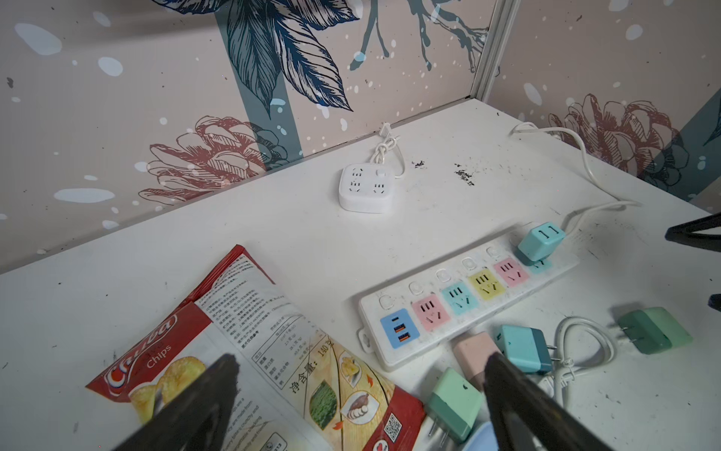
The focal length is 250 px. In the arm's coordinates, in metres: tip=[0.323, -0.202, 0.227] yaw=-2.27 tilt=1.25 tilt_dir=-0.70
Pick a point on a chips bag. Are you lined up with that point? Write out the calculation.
Chips bag: pixel (234, 332)
Going straight down, the gripper lands at: (359, 439)
Gap right in the picture ≈ -0.119 m
Gap up in the picture ≈ 0.073 m
Picture right, in the arm's axes = (cos(yaw), sin(yaw)) = (cos(-2.27), sin(-2.27)) = (-0.644, -0.765)
Picture up, in the arm's axes = (-sin(yaw), cos(yaw)) = (0.765, -0.644)
Move = gap right × picture right + gap up × picture up = -0.119 × (-0.644, -0.765) + 0.073 × (0.765, -0.644) = (0.132, 0.044) m
Target = tip + move = (0.323, -0.202) + (0.132, 0.044) = (0.455, -0.158) m
Length of the move = √(0.132² + 0.044²) = 0.139 m
Lined up (within 0.02 m)? 0.139 ≥ 0.02, so no
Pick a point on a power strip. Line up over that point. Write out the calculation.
Power strip: pixel (460, 301)
Going straight down, the gripper lands at: (359, 439)
Gap right in the picture ≈ 0.124 m
Gap up in the picture ≈ 0.120 m
Picture right, in the arm's axes = (cos(yaw), sin(yaw)) = (cos(-2.27), sin(-2.27)) = (-0.644, -0.765)
Picture up, in the arm's axes = (-sin(yaw), cos(yaw)) = (0.765, -0.644)
Move = gap right × picture right + gap up × picture up = 0.124 × (-0.644, -0.765) + 0.120 × (0.765, -0.644) = (0.012, -0.172) m
Target = tip + move = (0.323, -0.202) + (0.012, -0.172) = (0.335, -0.374) m
Length of the move = √(0.012² + (-0.172)²) = 0.172 m
Already lined up (within 0.02 m)? 0.172 ≥ 0.02, so no
